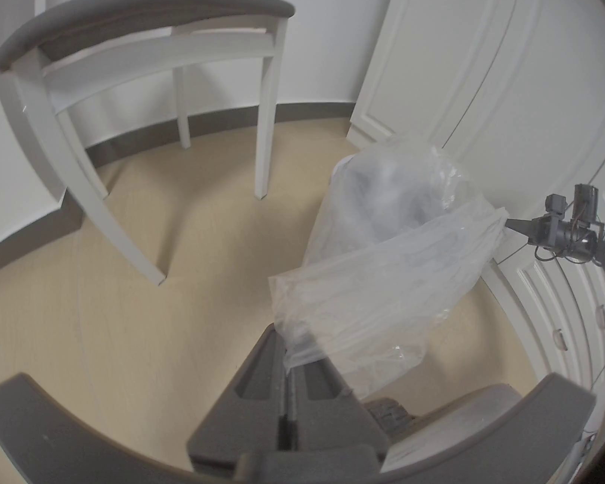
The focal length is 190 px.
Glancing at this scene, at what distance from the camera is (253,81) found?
1.869ft

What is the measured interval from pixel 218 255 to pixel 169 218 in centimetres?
17.5

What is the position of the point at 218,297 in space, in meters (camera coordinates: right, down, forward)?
(-0.166, 0.114, 0.360)

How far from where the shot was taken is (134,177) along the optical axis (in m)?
0.458

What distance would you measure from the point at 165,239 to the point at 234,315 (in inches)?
9.76

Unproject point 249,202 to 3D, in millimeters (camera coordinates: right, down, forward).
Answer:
(-144, -106, 504)

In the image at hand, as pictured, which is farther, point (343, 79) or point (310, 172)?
point (343, 79)

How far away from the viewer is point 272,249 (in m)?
0.446

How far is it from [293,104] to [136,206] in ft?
2.493

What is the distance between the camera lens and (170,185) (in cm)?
47.5

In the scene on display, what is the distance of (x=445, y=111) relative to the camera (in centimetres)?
44.1

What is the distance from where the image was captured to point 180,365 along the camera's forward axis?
27.6 cm

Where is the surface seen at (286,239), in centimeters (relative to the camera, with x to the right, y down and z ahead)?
(-3.9, -0.7, 46.9)

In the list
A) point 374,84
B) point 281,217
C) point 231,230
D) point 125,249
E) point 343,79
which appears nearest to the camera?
point 125,249

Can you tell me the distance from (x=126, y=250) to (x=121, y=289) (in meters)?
0.171

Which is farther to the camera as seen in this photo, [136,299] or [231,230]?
[231,230]

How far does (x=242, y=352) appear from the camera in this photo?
31.9 cm

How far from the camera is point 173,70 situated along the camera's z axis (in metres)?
0.348

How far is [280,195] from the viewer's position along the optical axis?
0.542 metres

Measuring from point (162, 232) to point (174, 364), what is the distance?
0.983ft

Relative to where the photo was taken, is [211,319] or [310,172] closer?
[211,319]

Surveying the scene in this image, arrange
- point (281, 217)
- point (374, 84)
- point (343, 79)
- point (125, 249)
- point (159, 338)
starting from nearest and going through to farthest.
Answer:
point (125, 249) < point (159, 338) < point (281, 217) < point (374, 84) < point (343, 79)

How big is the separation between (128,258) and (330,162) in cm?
67.8
